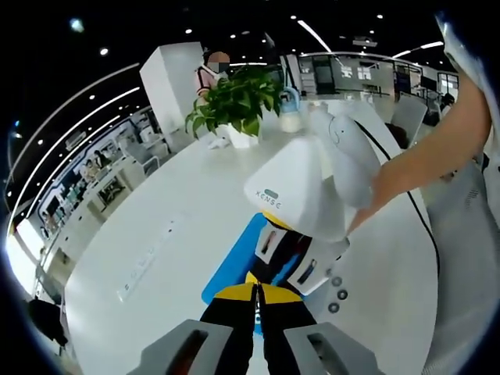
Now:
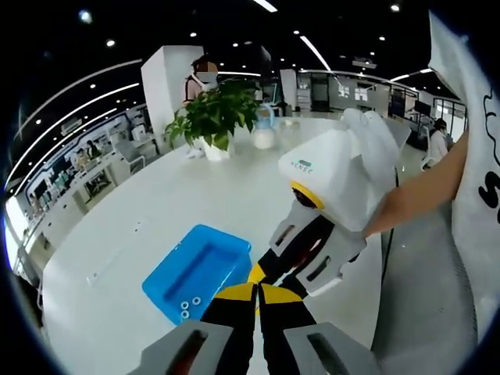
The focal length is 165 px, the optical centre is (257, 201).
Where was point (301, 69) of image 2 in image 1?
[301, 54]
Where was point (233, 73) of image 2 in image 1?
[235, 65]
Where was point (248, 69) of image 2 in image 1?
[247, 59]
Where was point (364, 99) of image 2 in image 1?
[368, 78]
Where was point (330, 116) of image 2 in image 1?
[337, 97]
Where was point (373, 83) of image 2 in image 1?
[375, 62]
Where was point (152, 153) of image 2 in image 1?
[164, 152]
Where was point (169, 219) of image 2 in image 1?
[209, 213]
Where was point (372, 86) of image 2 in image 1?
[374, 64]
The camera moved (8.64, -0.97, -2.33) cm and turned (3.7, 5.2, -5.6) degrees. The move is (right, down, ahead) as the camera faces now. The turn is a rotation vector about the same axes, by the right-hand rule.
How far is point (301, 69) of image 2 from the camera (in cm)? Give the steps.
In image 1: (301, 54)
Lens distortion: too large to triangulate
Estimated depth ≈ 407.6 cm
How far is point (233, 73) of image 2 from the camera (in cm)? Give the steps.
In image 1: (235, 65)
Lens distortion: too large to triangulate
Estimated depth ≈ 396.3 cm
